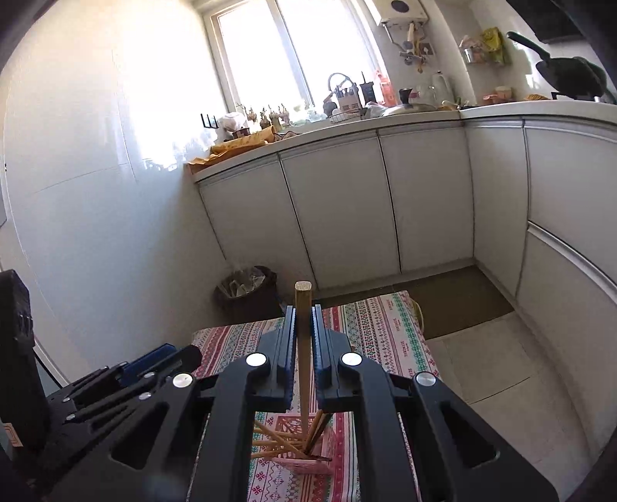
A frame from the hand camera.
**Looking at this photo, what's the depth of pixel (179,187)? Roughly is fine.**
about 84 cm

**Depth reading at pixel (426,350)? Roughly is fine.**
about 40 cm

**How far away does pixel (487,298) sit from the point where this was shot? Roughly is fine.**
about 80 cm

**Of the two, pixel (324,85) and pixel (181,327), which is closest to the camera?**
pixel (181,327)

